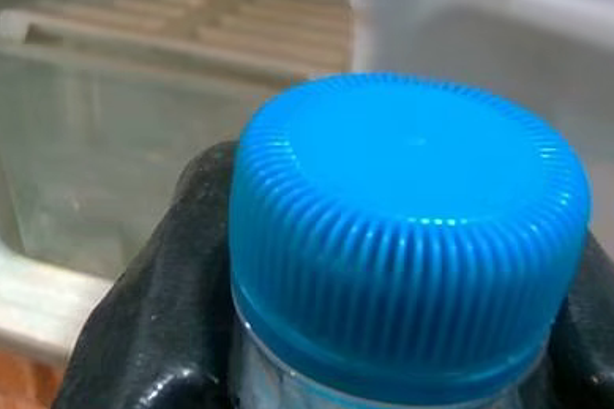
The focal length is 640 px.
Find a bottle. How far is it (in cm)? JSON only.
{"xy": [408, 220], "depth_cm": 5.5}
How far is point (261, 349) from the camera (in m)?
0.06
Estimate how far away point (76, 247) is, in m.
0.59
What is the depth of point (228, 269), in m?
0.07
